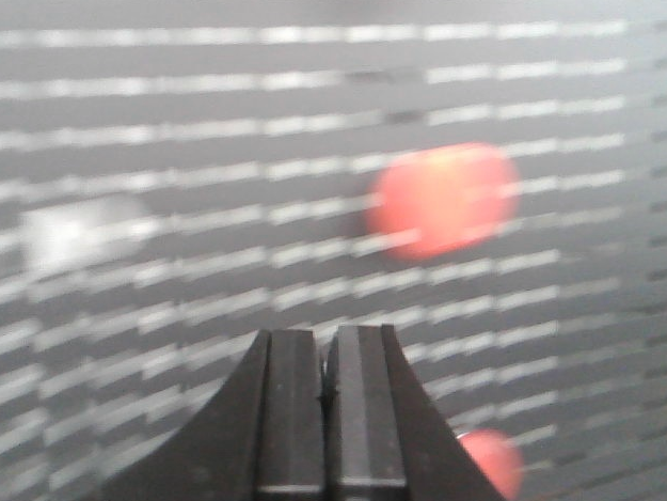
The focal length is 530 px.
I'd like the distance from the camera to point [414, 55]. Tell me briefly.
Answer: 19.8 cm from the camera.
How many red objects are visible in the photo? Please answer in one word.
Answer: Two
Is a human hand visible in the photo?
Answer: No, there is no human hand visible in the photo.
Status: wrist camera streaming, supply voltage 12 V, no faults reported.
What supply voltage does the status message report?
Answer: The status message reports a supply voltage of 12 V.
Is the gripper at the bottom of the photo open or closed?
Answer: Closed or nearly closed
